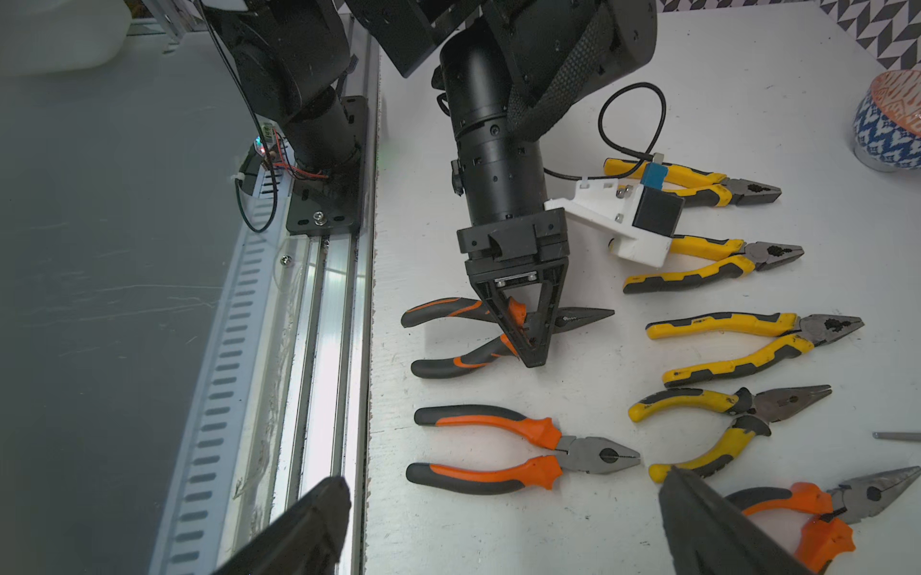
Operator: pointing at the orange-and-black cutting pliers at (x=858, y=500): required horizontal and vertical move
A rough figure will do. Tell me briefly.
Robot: Approximately 25cm to the right and 12cm down.
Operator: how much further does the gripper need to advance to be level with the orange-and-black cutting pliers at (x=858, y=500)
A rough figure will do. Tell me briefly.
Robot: Something like 8cm.
